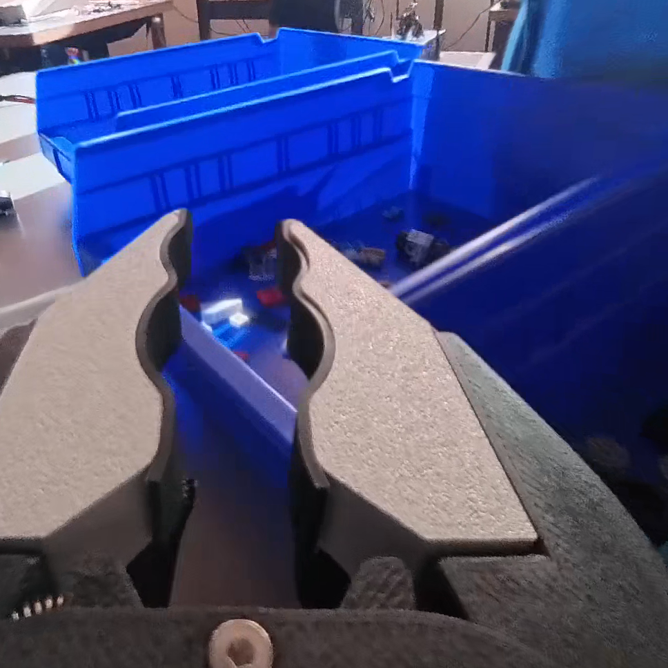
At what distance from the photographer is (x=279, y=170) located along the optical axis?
14.50 inches

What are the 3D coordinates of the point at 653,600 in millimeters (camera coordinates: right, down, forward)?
(33, 27, 70)

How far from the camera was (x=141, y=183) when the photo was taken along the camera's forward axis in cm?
30.4

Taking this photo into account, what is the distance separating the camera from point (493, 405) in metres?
0.089

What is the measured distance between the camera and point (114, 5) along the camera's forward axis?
1664 millimetres

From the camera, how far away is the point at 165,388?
3.19 inches

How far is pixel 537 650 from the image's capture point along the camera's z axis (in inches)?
2.49

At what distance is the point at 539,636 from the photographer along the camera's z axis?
0.064 m

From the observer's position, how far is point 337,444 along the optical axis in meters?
0.079

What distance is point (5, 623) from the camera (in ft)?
0.178
